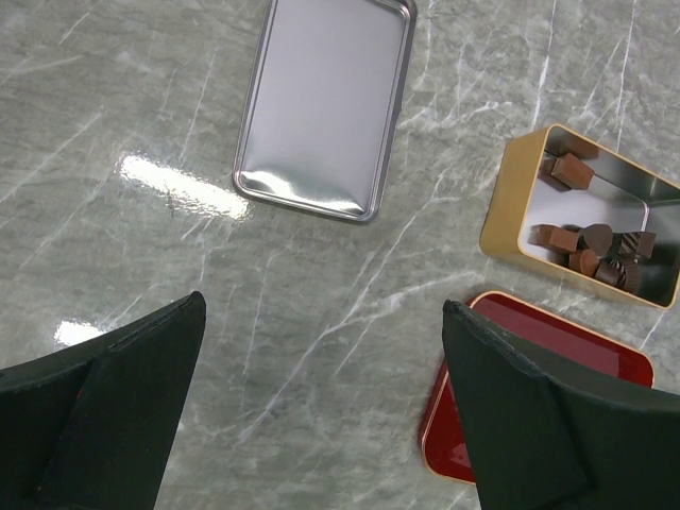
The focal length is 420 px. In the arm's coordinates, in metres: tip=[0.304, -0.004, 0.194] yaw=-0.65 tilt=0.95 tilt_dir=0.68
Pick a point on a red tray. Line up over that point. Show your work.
Red tray: pixel (596, 351)
Where the gripper would land: (257, 285)
Offset right in the picture ~ 0.343 m
Offset up in the picture ~ -0.068 m
Picture right, in the arm's axes = (cos(yaw), sin(yaw)) = (cos(-0.65), sin(-0.65)) = (0.796, -0.605)
Picture up, in the arm's axes = (-sin(yaw), cos(yaw)) = (0.605, 0.796)
Move = offset right * picture right + offset up * picture up = 0.343 * (0.796, -0.605) + (-0.068) * (0.605, 0.796) = (0.232, -0.262) m
Goal = tip + move = (0.304, -0.004) + (0.232, -0.262) = (0.536, -0.266) m
Length of the move = sqrt(0.232**2 + (-0.262)**2) = 0.350 m
Lined up to begin with (within 0.02 m)? 0.350 >= 0.02, so no
